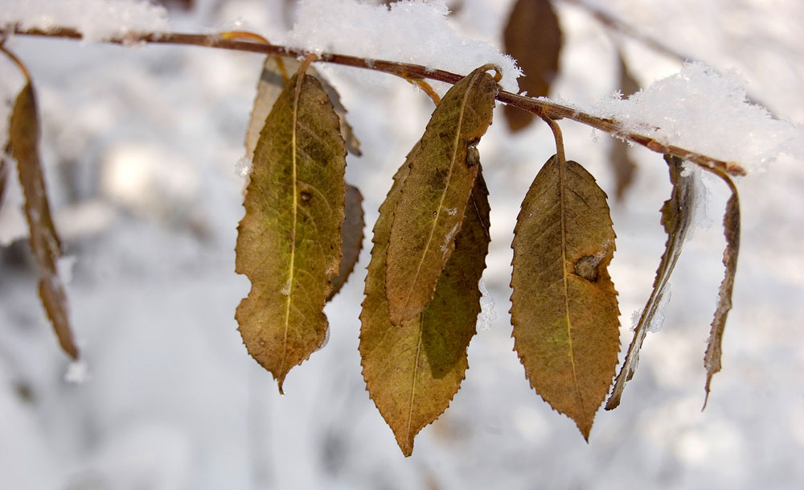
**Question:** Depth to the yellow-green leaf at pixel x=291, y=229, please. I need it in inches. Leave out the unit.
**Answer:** 5.4

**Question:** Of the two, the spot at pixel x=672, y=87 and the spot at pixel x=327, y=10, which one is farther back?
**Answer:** spot at pixel x=327, y=10

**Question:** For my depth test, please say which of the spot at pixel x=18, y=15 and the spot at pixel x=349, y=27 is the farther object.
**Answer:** spot at pixel x=18, y=15

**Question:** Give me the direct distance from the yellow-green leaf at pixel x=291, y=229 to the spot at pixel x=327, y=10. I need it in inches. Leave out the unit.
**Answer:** 2.5

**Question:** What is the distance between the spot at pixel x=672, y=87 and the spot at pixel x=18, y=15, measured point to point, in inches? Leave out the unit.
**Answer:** 6.6

